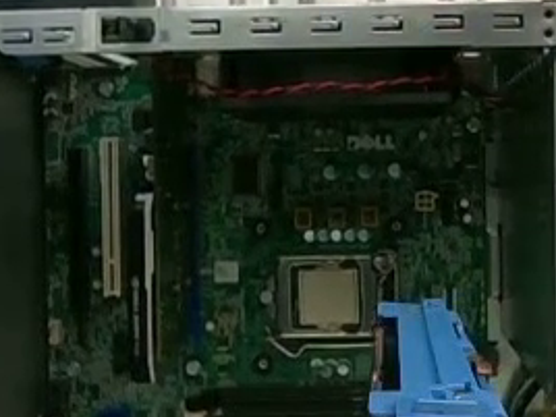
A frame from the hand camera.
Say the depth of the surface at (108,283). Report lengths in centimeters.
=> 45.2 cm.
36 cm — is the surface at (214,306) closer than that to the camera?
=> Nope.
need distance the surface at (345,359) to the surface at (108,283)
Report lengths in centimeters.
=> 13.3 cm.
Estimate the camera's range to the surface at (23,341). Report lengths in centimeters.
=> 43.9 cm.
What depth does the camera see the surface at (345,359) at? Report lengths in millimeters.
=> 453 mm.
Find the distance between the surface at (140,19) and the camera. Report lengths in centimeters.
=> 30.3 cm.
